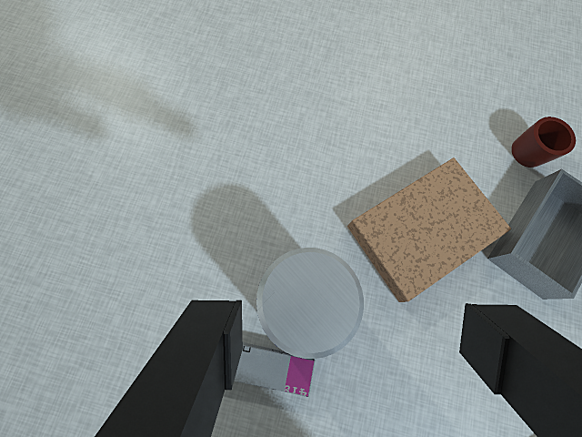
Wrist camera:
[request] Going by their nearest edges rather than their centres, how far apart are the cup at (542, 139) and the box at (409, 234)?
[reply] 3.1 inches.
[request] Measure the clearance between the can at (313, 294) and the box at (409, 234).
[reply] 1.9 inches.
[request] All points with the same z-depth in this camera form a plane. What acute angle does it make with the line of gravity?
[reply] 74 deg.
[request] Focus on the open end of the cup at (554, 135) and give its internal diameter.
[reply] 1.4 inches.
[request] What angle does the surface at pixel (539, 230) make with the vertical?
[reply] 90 deg.
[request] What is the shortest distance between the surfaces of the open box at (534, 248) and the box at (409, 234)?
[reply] 0.2 inches.
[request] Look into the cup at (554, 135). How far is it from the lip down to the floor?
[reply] 1.2 inches.
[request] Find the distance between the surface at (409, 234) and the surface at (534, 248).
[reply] 5.8 inches.
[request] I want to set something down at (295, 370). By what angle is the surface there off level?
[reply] 0 deg.
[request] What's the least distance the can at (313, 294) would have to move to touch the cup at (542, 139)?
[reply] 10.3 inches.
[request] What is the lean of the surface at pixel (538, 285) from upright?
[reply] 0 deg.
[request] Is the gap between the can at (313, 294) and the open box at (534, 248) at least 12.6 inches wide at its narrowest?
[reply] No.
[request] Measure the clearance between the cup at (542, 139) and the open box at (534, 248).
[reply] 0.6 inches.
